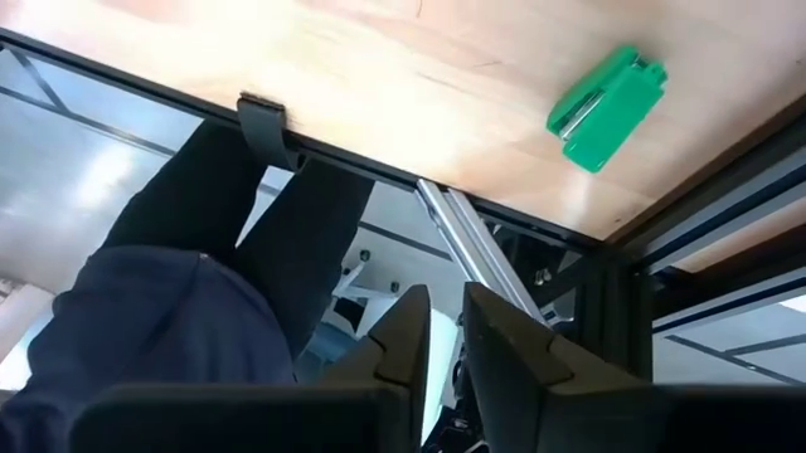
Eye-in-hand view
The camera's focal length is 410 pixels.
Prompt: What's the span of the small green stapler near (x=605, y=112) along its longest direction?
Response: around 4.0 cm

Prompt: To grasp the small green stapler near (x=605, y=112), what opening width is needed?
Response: around 2.6 cm

